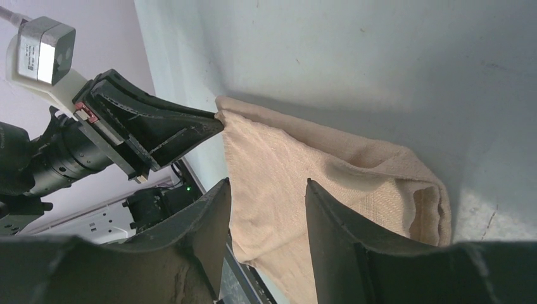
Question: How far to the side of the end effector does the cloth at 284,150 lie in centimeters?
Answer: 1.2 cm to the right

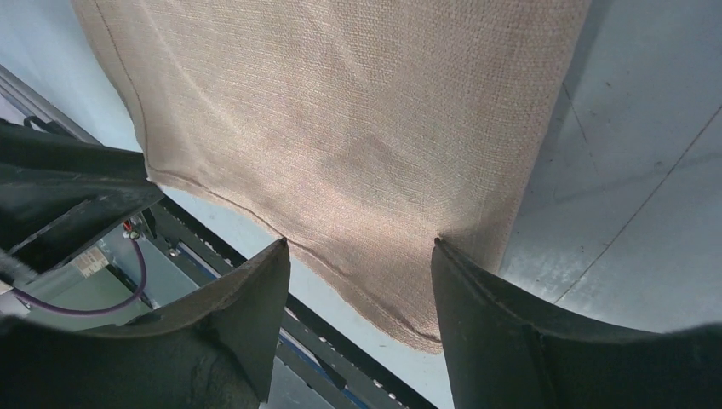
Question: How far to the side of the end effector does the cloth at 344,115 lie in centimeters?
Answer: 0.6 cm to the left

